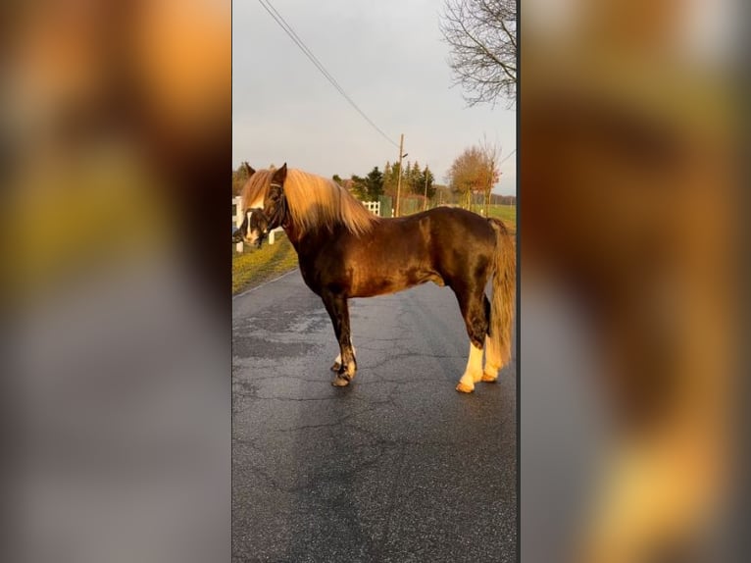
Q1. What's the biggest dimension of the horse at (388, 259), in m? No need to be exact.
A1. 2.4 metres

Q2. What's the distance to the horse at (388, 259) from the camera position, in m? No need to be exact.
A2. 5.0 metres

